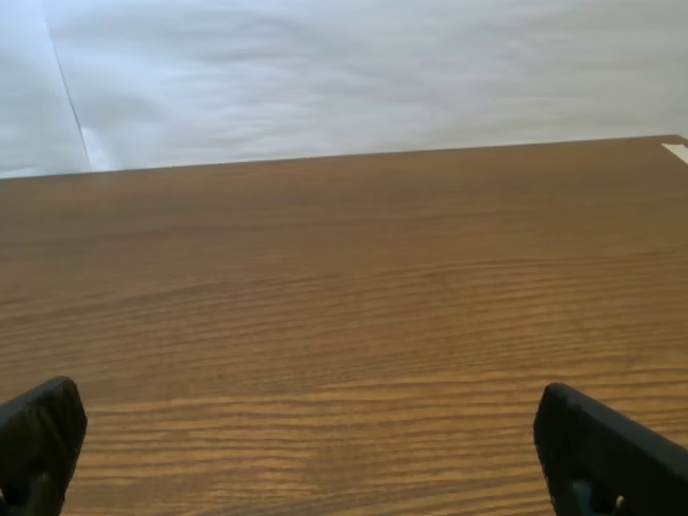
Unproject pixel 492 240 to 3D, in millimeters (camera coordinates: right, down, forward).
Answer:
(140, -17, 459)

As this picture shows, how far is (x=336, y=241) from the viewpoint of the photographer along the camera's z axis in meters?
0.456

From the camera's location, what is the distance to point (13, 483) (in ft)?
0.243

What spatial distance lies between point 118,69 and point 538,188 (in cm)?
50.2

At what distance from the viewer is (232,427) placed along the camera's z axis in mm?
280

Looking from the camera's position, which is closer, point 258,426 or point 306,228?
point 258,426

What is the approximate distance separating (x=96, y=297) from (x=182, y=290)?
0.239 feet

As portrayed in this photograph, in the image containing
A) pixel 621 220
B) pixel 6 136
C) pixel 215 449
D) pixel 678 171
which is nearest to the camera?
pixel 215 449

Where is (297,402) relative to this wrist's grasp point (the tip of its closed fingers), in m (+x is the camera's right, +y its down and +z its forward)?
(-0.022, 0.060, 0.197)

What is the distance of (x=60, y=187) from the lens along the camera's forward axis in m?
0.555

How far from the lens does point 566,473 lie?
90 mm

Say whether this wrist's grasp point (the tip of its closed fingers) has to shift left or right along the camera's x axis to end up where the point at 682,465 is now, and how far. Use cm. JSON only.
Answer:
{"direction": "right", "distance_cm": 5.6}

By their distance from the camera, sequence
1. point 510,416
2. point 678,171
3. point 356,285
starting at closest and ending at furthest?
point 510,416 < point 356,285 < point 678,171

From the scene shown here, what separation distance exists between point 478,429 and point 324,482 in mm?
97

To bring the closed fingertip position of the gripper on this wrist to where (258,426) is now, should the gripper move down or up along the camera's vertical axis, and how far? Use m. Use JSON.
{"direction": "down", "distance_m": 0.071}

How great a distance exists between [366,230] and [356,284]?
9.0 centimetres

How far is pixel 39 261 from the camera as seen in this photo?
422 millimetres

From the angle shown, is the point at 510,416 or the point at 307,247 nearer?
the point at 510,416

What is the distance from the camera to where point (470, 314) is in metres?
0.368

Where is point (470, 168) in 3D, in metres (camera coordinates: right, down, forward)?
(0.155, -0.111, 0.595)

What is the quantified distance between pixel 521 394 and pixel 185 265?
0.960 feet

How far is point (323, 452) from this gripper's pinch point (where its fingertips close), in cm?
18.7

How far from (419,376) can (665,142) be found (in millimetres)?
565

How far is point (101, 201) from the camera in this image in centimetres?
52.3

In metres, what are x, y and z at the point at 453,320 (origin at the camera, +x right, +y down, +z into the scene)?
(0.082, 0.047, 0.363)

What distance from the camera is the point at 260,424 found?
281mm

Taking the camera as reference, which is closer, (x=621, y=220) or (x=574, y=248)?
(x=574, y=248)
